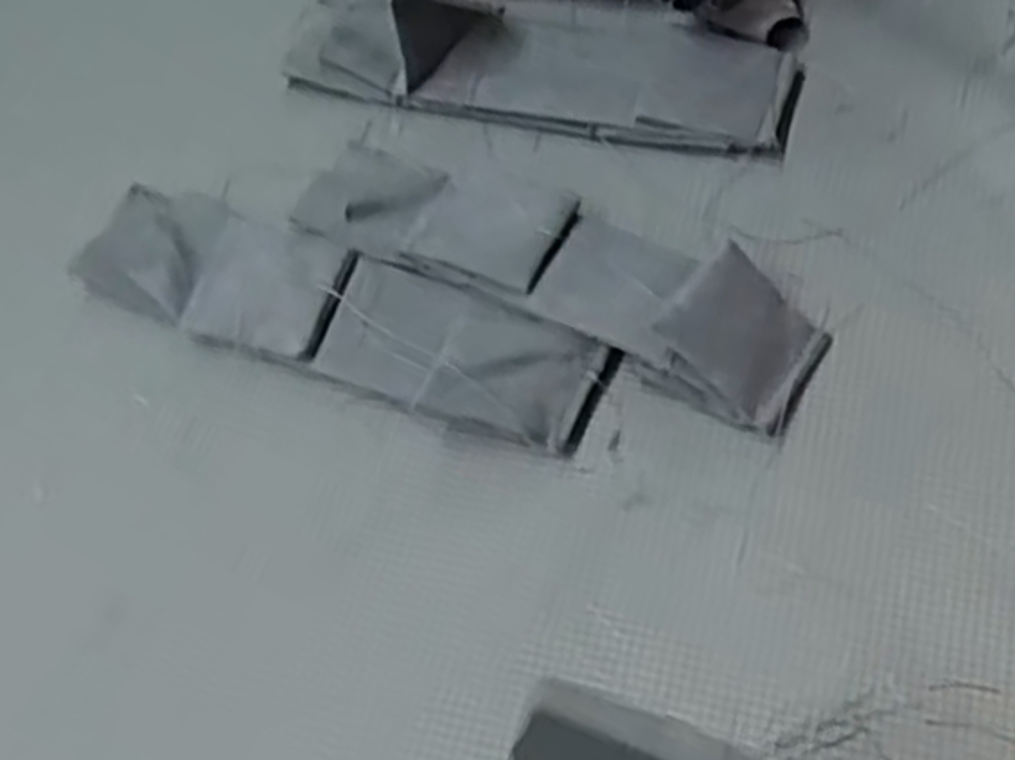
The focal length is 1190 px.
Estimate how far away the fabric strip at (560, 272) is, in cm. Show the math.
Opposite edges: (343, 155), (812, 368)
Physical size ~ 17.8 cm
Apparent size = sqrt((812 - 343)**2 + (368 - 155)**2) = 515 px
Depth = focal length * physical size / apparent size = 1190 * 17.8 / 515 = 41.1 cm
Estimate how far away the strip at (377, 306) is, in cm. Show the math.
Opposite edges: (98, 232), (593, 412)
Physical size ~ 18.4 cm
Apparent size = sqrt((593 - 98)**2 + (412 - 232)**2) = 527 px
Depth = focal length * physical size / apparent size = 1190 * 18.4 / 527 = 41.5 cm
